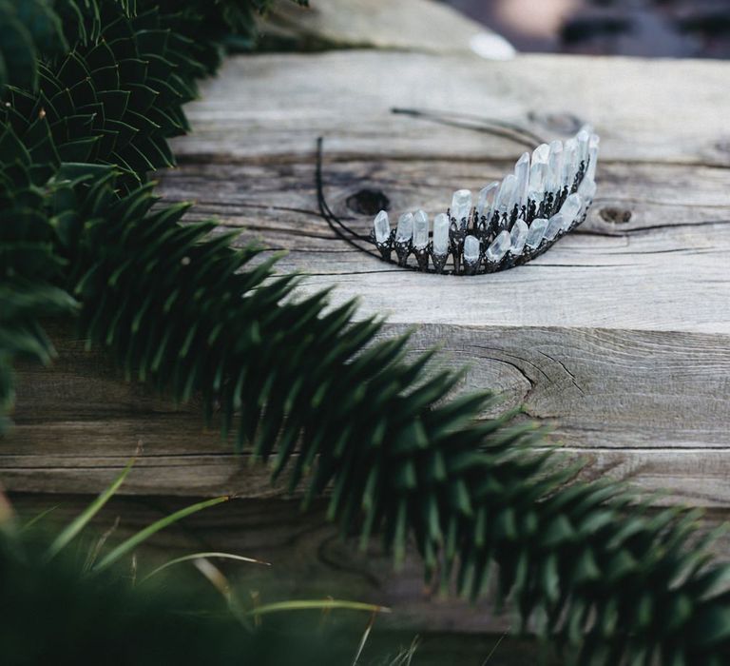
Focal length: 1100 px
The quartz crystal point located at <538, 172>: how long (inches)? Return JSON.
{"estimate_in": 1.2}
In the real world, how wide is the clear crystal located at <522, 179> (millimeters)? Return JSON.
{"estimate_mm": 8}
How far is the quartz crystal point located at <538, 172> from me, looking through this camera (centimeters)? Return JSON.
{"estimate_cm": 61.5}
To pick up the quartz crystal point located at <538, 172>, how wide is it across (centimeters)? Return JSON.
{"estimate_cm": 0.9}
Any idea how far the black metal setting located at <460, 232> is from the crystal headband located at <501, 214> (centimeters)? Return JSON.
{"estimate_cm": 2.6}
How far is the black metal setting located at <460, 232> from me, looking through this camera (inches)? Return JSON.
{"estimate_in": 24.4}
